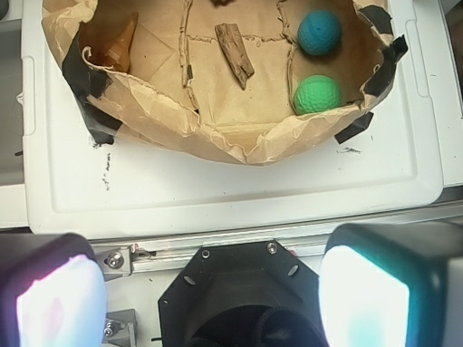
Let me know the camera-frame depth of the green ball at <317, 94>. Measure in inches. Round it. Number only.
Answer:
10
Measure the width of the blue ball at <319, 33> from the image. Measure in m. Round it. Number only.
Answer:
0.04
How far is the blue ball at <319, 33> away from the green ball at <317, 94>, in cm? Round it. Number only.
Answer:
6
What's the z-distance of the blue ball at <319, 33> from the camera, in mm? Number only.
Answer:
271
